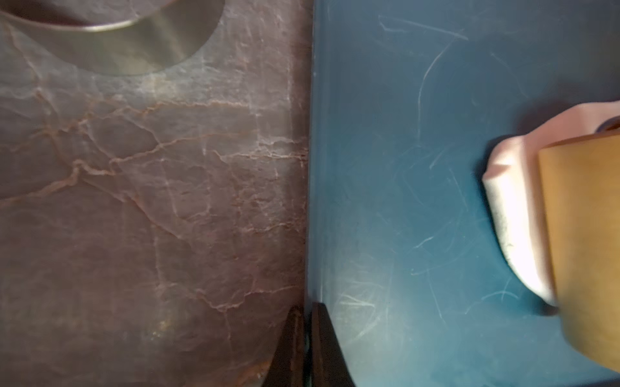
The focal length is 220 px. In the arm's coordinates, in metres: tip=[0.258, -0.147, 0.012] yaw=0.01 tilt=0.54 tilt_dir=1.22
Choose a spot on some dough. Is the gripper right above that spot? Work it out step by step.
Dough: pixel (516, 217)
Where the gripper would land: (307, 313)
Error right in the picture ≈ 0.102 m
Error up in the picture ≈ 0.038 m
Picture right, in the arm's axes = (cos(yaw), sin(yaw)) = (cos(0.01), sin(0.01)) = (1.000, 0.010)
Picture up, in the arm's axes = (-sin(yaw), cos(yaw)) = (-0.010, 1.000)
Move = error right × picture right + error up × picture up = 0.102 × (1.000, 0.010) + 0.038 × (-0.010, 1.000) = (0.102, 0.039) m
Goal = tip + move = (0.258, -0.147) + (0.102, 0.039) = (0.360, -0.108) m
Length of the move = √(0.102² + 0.039²) = 0.109 m
Lined up (within 0.02 m)? 0.109 ≥ 0.02, so no
